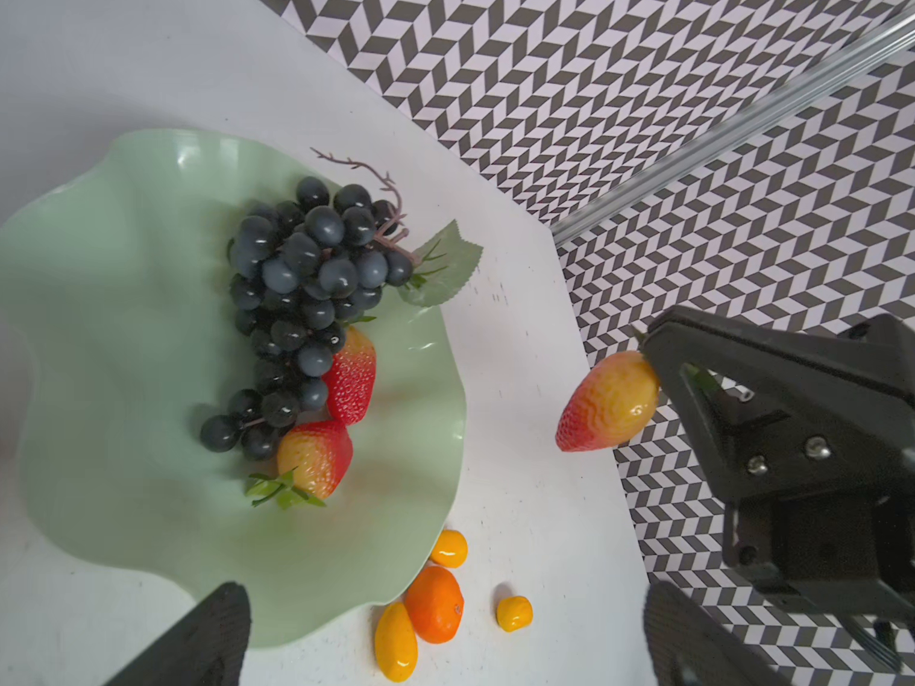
Based on the photo, the length of the strawberry is estimated at 5.0 centimeters.
